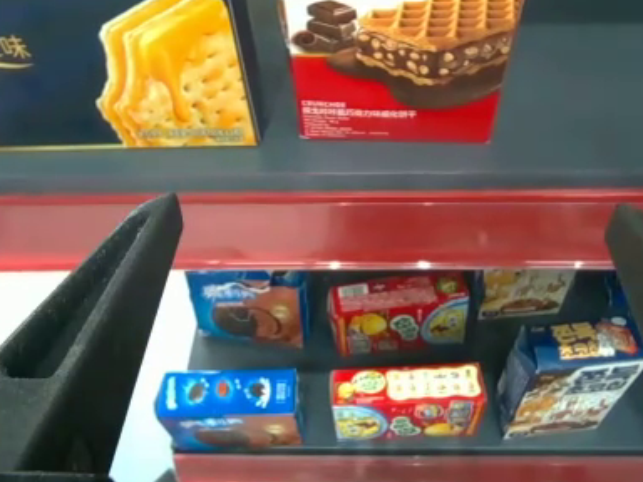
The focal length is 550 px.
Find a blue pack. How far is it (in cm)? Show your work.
Location: (252, 303)
Opposite edges: (195, 309), (307, 309)
Size in pixels = 307 - 195 = 112 px
Actual size ≈ 12.0 cm
Distance from the camera = focal length × actual size / size in pixels = 550 × 12.0 / 112 = 58.9 cm
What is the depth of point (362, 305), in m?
0.54
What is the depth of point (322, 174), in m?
0.24
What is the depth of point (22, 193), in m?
0.25
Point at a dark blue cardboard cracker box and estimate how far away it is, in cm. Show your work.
Location: (225, 409)
Opposite edges: (156, 412), (297, 408)
Size in pixels = √((297 - 156)² + (412 - 408)²) = 141 px
Actual size ≈ 12.5 cm
Distance from the camera = focal length × actual size / size in pixels = 550 × 12.5 / 141 = 48.8 cm
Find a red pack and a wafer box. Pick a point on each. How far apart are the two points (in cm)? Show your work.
Red pack: pixel (401, 312), depth ≈ 53.9 cm
Wafer box: pixel (401, 9), depth ≈ 20.4 cm
Offset in the image plane ≈ 15.4 cm
Depth offset = 53.9 - 20.4 = 33.5 cm
Distance = √(offset in the image plane² + depth offset²) = √(15.4² + 33.5²) = 36.9 cm
